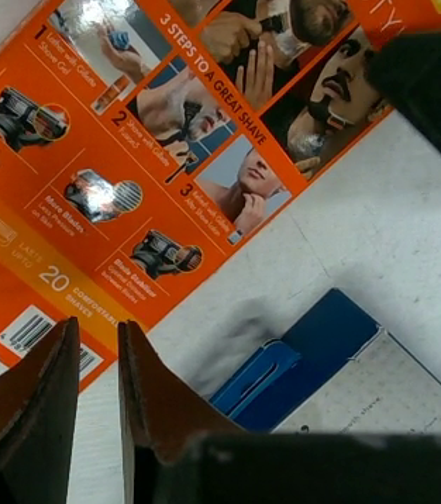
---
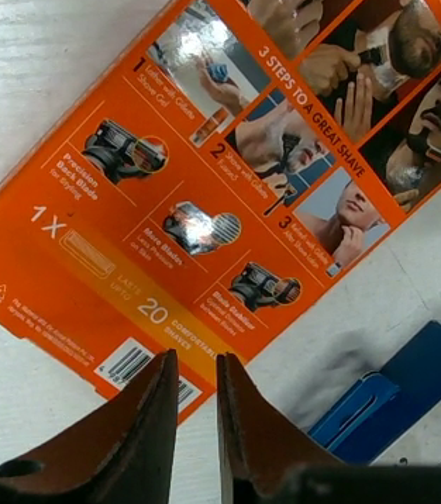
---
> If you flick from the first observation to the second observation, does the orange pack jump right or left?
Right.
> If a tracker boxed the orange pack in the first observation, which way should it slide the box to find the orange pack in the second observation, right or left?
Right.
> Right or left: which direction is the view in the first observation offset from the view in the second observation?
Right.
